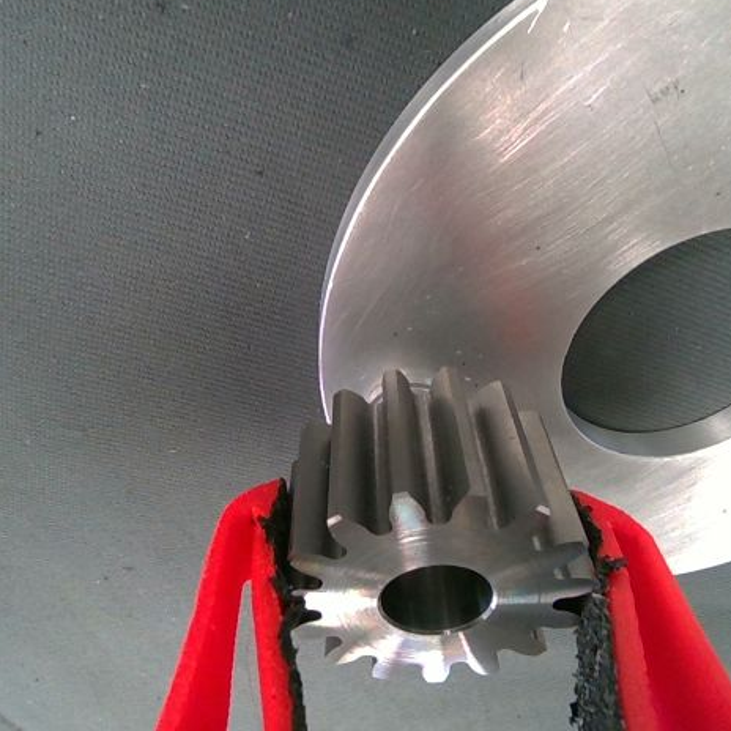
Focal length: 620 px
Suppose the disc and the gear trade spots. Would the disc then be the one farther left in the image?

Yes

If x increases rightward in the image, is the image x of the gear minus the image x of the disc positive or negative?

Negative

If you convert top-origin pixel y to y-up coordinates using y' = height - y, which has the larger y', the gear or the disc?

The disc

